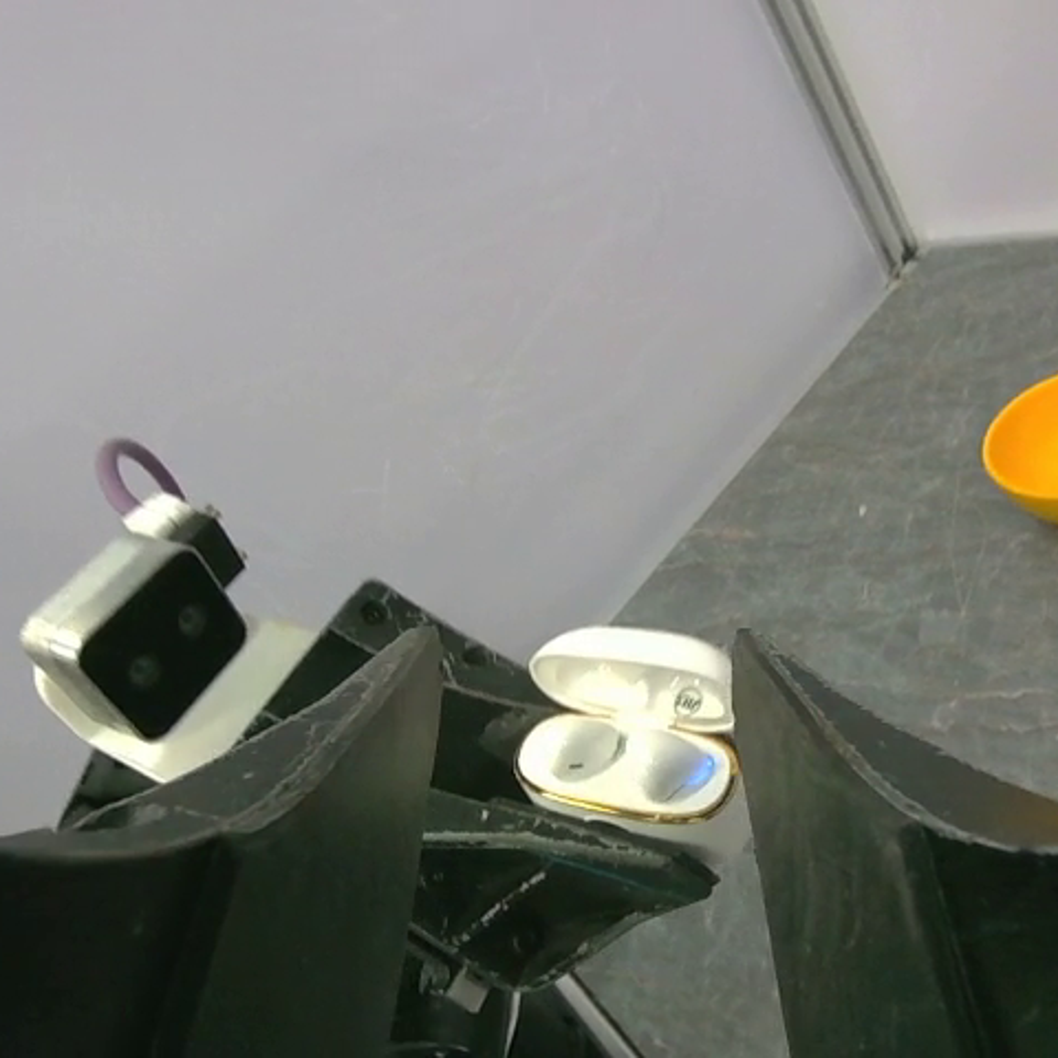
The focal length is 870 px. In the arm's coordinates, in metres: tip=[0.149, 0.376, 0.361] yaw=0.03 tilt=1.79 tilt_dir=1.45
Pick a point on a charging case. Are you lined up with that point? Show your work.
Charging case: pixel (638, 759)
Where the gripper would land if lowered vertically: (729, 807)
Offset right in the picture ≈ -0.016 m
Offset up in the picture ≈ 0.014 m
Picture right, in the arm's axes = (cos(yaw), sin(yaw)) = (cos(0.03), sin(0.03)) = (1.000, 0.030)
Picture up, in the arm's axes = (-sin(yaw), cos(yaw)) = (-0.030, 1.000)
Move = offset right · picture right + offset up · picture up = -0.016 · (1.000, 0.030) + 0.014 · (-0.030, 1.000) = (-0.016, 0.014) m
Goal = tip + move = (0.149, 0.376) + (-0.016, 0.014) = (0.133, 0.390) m
Distance to move = √((-0.016)² + 0.014²) = 0.021 m
Lined up (within 0.02 m)? 0.021 ≥ 0.02, so no
